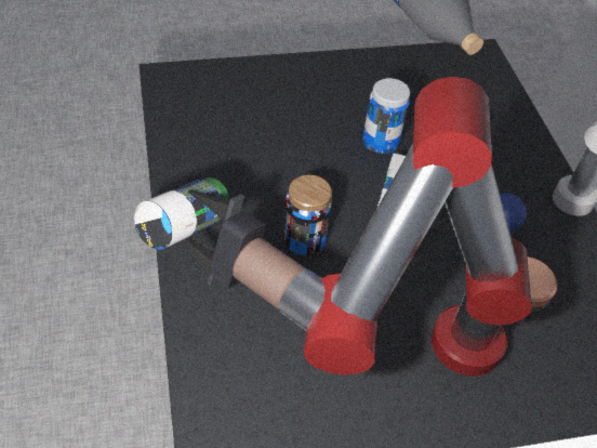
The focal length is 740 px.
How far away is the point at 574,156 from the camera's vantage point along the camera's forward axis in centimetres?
165.8

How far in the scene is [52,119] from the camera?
2277 mm

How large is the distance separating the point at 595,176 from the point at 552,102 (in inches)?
22.61

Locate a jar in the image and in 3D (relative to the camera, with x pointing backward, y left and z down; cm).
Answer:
[386,116], at (-124.7, -14.8, -18.1)

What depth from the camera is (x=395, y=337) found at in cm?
108.1

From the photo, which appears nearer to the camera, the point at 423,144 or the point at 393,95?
the point at 423,144

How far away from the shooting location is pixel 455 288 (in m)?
1.145

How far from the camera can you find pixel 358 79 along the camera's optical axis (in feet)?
4.763

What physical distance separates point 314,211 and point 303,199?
25 mm

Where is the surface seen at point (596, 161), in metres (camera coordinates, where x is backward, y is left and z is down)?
(-1.178, -0.471, -0.098)

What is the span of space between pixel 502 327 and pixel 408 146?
0.410 metres

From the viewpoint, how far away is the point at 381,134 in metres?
1.280

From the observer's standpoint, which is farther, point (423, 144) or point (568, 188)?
point (568, 188)

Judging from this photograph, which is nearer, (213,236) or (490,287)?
(490,287)

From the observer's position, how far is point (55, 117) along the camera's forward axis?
2.285 meters

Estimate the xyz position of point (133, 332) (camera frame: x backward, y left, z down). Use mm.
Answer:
(-1816, 408, 269)

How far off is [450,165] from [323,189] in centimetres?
36.1

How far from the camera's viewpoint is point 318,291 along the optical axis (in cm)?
83.2
